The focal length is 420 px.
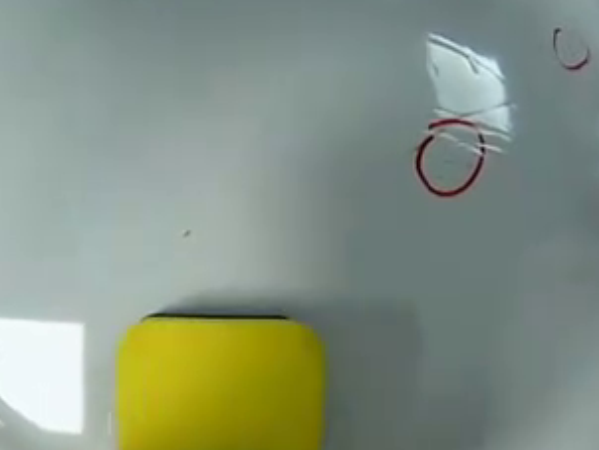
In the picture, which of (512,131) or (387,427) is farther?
(512,131)

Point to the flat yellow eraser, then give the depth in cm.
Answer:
(225, 415), 8.3 cm

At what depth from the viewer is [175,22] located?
12.9 centimetres

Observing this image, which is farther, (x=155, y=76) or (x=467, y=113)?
(x=467, y=113)

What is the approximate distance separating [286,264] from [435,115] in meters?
0.08

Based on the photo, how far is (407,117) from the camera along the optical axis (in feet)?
0.46

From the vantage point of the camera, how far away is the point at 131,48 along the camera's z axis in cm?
12.4

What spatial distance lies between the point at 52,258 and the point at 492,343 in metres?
0.15

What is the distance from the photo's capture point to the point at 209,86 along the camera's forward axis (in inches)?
5.00

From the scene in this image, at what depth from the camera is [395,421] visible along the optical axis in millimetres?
122

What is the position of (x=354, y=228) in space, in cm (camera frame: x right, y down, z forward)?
(1.7, 0.1, 12.9)

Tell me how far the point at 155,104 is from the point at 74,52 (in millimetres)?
38

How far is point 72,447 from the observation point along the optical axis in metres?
0.10

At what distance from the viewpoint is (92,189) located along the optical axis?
0.11 metres

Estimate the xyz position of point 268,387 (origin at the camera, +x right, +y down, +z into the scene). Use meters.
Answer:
(-0.006, 0.035, 0.087)

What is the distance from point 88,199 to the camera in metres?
0.11

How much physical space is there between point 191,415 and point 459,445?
0.10 metres
